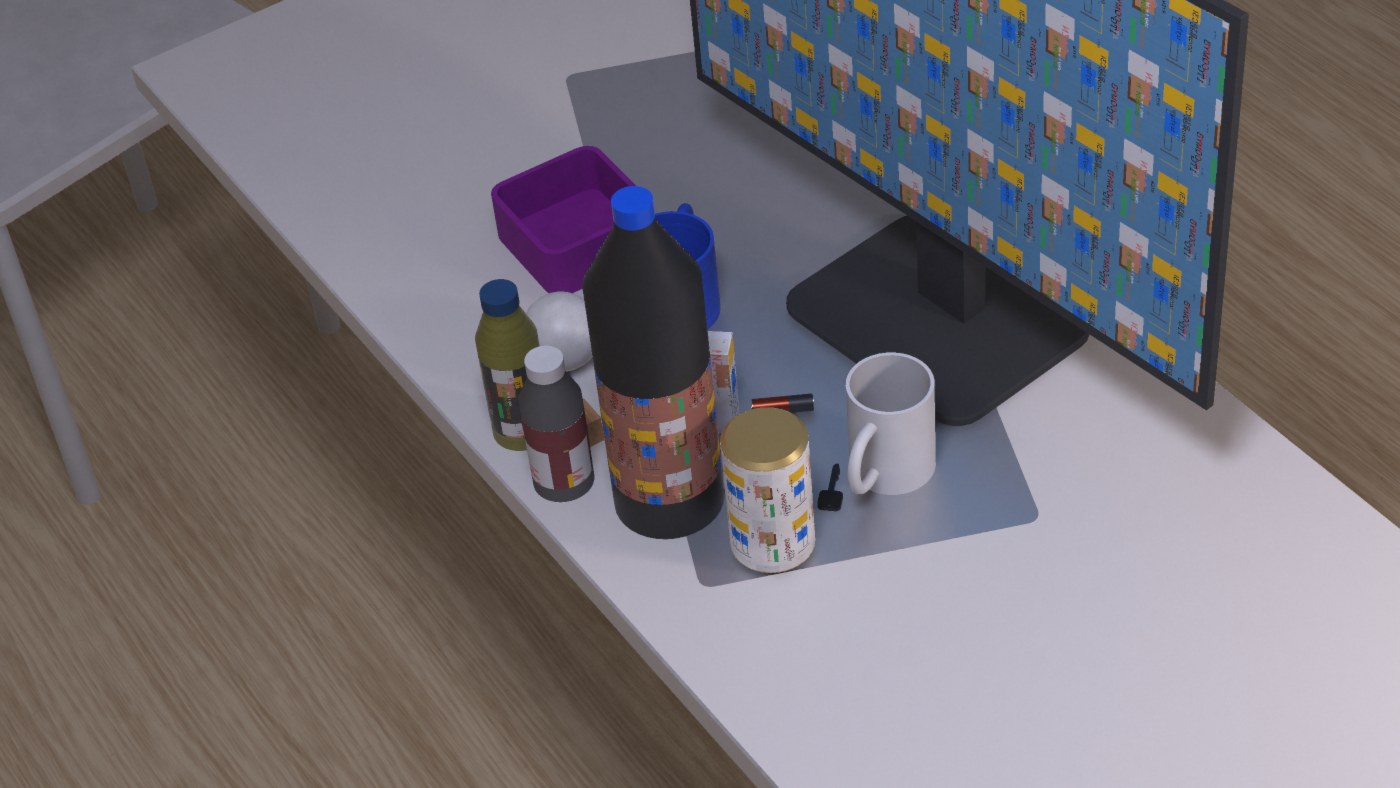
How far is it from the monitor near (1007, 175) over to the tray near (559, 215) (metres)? 0.49 m
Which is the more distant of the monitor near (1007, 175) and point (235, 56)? point (235, 56)
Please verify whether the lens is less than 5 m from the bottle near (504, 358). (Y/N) Y
